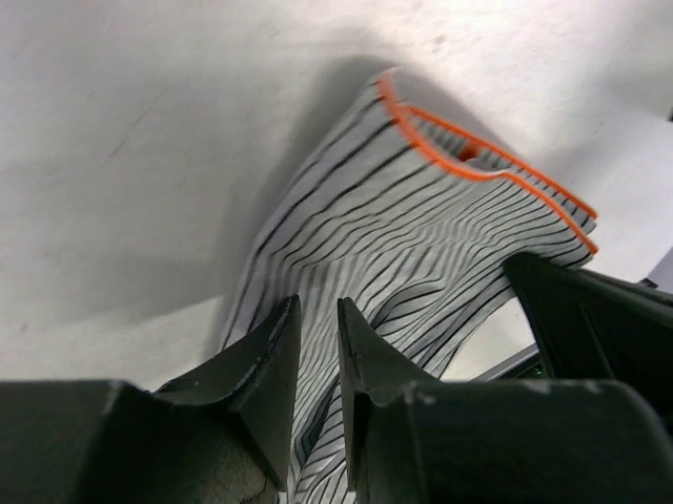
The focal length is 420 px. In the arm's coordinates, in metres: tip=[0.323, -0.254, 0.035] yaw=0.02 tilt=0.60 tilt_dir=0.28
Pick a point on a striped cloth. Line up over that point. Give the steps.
Striped cloth: pixel (405, 212)
Where the gripper would land: (302, 282)
Error right in the picture ≈ 0.041 m
Error up in the picture ≈ 0.020 m
Picture right, in the arm's axes = (cos(yaw), sin(yaw)) = (cos(0.02), sin(0.02)) = (1.000, 0.020)
Picture up, in the arm's axes = (-sin(yaw), cos(yaw)) = (-0.020, 1.000)
Move = error right × picture right + error up × picture up = 0.041 × (1.000, 0.020) + 0.020 × (-0.020, 1.000) = (0.041, 0.021) m
Goal = tip + move = (0.323, -0.254) + (0.041, 0.021) = (0.364, -0.233) m
Length of the move = √(0.041² + 0.021²) = 0.046 m
Already lined up (within 0.02 m)? 0.046 ≥ 0.02, so no
